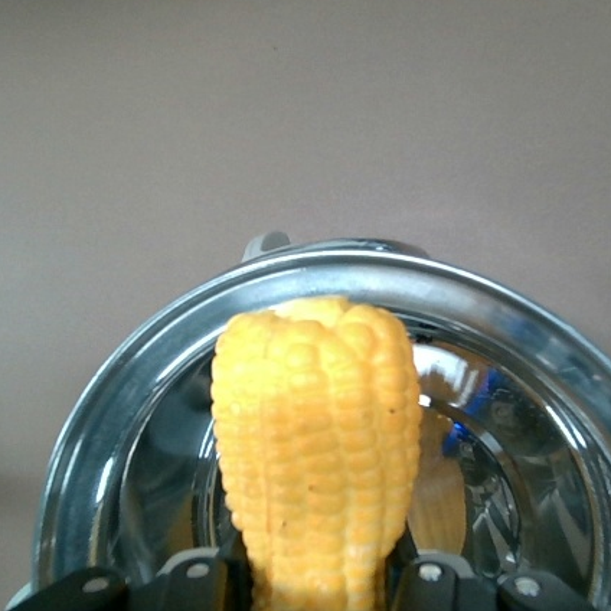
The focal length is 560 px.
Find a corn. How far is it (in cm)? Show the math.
Location: (319, 441)
Endpoints: (222, 483), (414, 483)
Apparent size = 414 - 222 = 192 px
Physical size ≈ 4.2 cm
Distance = focal length * physical size / apparent size = 560 * 4.2 / 192 = 12.2 cm
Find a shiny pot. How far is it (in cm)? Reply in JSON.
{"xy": [595, 395], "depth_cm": 15.4}
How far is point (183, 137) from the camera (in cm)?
35.4
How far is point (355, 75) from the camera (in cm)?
32.8
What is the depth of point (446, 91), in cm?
31.5
